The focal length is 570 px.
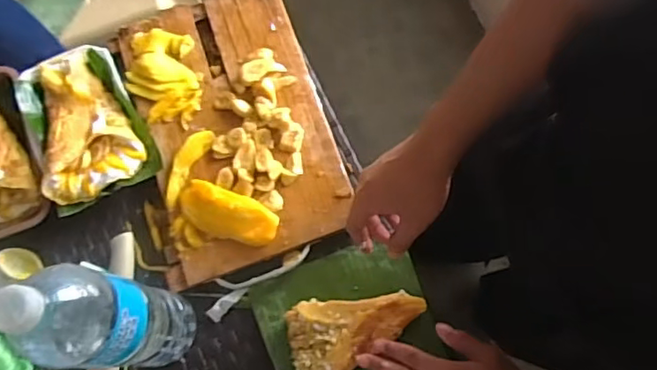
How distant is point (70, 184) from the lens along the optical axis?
2.084ft

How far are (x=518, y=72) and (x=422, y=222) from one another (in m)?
0.146

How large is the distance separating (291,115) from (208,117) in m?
0.095

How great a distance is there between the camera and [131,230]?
64.4cm

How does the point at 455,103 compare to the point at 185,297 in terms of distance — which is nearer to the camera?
the point at 455,103

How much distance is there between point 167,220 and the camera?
0.639 m

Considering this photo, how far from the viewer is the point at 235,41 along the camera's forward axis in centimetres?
68.4

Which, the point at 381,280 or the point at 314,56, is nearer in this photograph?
the point at 381,280

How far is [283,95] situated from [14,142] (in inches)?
12.03

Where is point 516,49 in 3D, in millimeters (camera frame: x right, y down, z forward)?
(138, -99, 416)

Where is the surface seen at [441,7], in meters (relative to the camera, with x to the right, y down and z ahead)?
(0.283, -0.445, 1.437)

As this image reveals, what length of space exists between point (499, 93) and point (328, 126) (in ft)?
0.820

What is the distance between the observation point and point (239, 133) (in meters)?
0.646

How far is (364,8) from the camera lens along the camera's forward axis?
146.4 cm

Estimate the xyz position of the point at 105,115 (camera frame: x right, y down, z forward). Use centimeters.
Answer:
(-24.9, -7.8, 66.2)

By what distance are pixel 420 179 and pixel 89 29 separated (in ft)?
2.639

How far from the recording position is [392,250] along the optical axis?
0.518 meters

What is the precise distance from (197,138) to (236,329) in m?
0.217

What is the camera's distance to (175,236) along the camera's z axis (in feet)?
2.066

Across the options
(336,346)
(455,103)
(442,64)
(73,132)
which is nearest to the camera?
(455,103)

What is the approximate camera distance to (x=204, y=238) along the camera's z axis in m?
0.625

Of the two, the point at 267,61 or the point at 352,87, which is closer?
the point at 267,61

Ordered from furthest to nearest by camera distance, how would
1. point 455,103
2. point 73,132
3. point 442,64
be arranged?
point 442,64 > point 73,132 > point 455,103
